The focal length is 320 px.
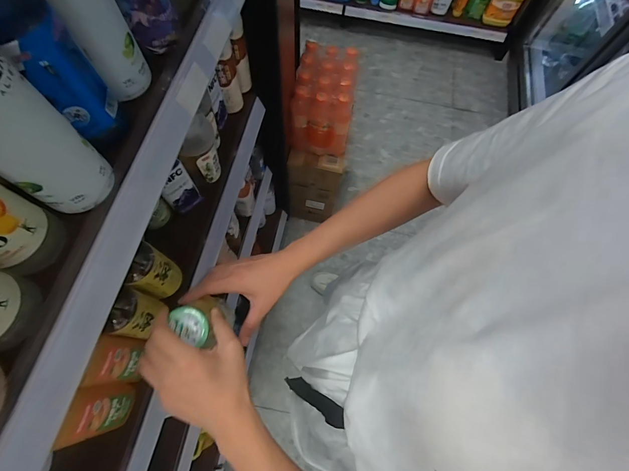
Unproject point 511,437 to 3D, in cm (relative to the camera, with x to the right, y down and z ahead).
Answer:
(10.4, 10.6, 17.0)

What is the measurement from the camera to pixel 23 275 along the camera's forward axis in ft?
0.926

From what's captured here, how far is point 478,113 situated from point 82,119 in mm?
2066

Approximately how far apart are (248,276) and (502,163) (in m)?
0.305

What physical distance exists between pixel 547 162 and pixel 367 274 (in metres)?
0.308

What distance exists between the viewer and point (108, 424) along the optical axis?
46.0cm

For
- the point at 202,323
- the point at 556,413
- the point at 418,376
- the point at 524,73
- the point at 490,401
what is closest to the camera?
the point at 556,413

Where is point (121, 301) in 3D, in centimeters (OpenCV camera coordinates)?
(-27.0, 9.3, 45.4)

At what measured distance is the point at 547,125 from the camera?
0.235 meters

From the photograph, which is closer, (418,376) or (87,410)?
(418,376)

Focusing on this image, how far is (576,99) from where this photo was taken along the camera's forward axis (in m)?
0.222

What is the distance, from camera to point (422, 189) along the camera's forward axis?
0.399 metres

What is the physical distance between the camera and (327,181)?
1.206m

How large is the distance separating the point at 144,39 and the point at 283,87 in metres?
0.645

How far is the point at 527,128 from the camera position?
262 mm

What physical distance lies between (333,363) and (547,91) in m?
2.182

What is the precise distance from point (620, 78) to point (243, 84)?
0.690 metres

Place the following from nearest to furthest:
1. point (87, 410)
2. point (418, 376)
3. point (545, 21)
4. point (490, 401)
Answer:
point (490, 401) < point (418, 376) < point (87, 410) < point (545, 21)

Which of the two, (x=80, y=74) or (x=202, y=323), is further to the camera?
(x=202, y=323)

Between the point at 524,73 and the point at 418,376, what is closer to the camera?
the point at 418,376

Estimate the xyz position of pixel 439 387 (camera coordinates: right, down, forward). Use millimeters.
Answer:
(80, 98, 208)

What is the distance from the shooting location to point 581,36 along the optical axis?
64.92 inches

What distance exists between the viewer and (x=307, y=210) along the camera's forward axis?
1474 mm
